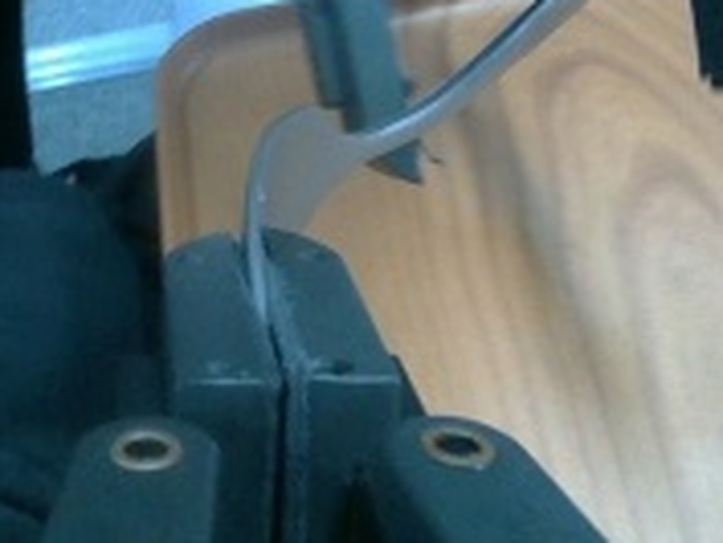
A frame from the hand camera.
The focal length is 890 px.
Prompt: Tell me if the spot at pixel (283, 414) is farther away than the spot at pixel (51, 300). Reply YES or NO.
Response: NO.

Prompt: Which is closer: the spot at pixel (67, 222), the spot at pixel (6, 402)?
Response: spot at pixel (6, 402)

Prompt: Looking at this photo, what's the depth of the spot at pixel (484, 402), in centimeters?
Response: 23.8

